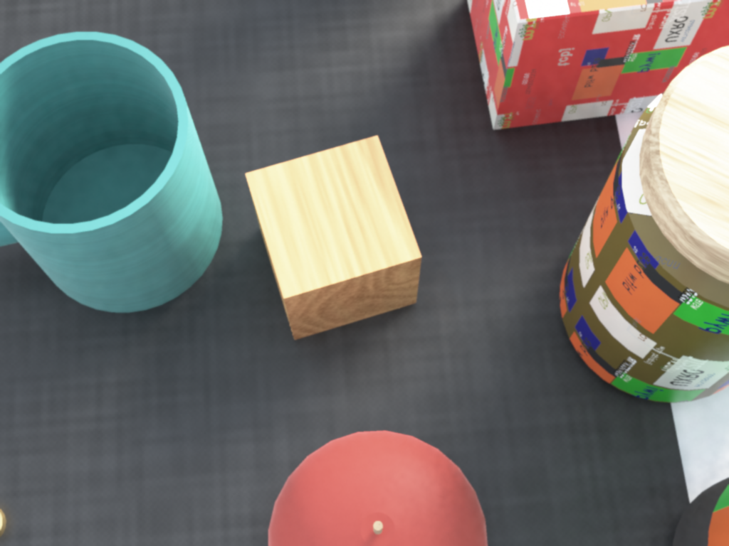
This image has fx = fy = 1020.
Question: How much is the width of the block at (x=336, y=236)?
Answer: 47 mm.

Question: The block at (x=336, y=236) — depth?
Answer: 334 mm.

